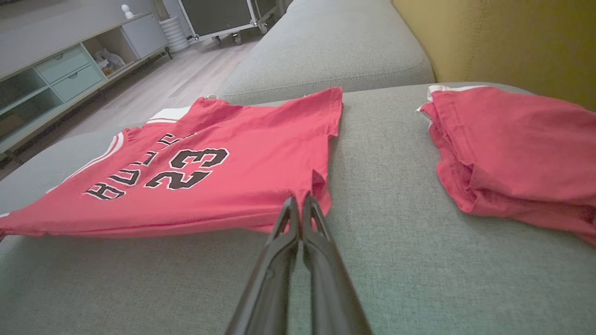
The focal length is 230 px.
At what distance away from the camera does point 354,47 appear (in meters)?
0.567

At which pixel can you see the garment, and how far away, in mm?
[224,154], 285 mm

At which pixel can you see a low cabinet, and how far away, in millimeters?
[60,79], 1604 millimeters

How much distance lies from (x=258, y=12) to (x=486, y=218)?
2776mm

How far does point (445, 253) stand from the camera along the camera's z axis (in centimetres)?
16.7

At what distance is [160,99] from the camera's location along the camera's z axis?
1.727m

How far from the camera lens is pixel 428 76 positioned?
1.644ft

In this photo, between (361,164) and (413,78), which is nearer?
(361,164)

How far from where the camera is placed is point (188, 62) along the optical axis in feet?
7.792

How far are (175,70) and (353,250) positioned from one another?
2.724m

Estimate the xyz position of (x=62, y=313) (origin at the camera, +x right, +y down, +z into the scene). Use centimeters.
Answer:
(-22.0, 11.9, 20.1)

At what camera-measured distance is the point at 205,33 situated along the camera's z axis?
7.755ft

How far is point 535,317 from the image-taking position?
133mm

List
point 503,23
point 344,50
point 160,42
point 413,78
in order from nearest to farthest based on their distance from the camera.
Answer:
point 503,23 < point 413,78 < point 344,50 < point 160,42

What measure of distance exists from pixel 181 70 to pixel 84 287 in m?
2.498

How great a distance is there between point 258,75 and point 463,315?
2.029ft

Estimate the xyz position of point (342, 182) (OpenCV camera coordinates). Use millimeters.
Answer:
(44, -4, 230)

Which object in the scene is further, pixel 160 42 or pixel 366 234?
pixel 160 42

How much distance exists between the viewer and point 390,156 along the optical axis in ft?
0.797
